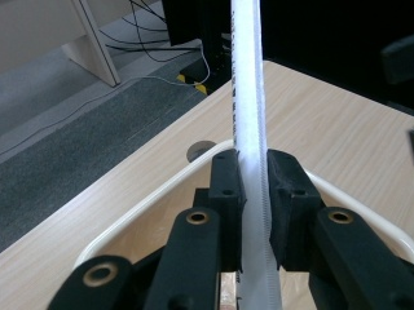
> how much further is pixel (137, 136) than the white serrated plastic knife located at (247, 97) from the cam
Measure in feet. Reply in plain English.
I'd say 4.3 feet.
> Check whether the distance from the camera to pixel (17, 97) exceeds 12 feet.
no
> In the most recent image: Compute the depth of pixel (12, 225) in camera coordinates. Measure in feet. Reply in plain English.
Depth: 3.8 feet.
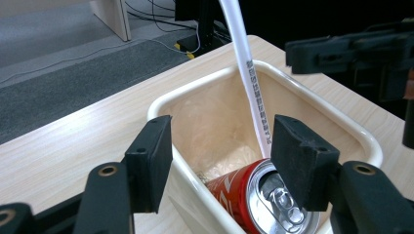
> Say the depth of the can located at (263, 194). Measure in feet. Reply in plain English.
It's about 0.4 feet away.
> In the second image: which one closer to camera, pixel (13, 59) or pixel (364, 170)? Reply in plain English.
Pixel (364, 170) is closest.
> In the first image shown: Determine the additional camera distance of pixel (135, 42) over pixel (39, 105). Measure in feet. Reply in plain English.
Looks like 1.0 feet.
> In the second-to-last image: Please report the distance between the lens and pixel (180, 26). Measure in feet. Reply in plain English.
Roughly 5.0 feet.
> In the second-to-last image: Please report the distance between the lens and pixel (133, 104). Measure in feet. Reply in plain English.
Somewhere near 5.2 feet.
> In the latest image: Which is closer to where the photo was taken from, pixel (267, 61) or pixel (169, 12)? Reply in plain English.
pixel (267, 61)
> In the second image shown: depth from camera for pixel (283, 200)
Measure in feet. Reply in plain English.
It's about 0.4 feet away.
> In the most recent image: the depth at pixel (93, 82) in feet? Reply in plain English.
4.3 feet from the camera.
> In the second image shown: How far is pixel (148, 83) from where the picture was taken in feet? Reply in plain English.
Maybe 1.4 feet.
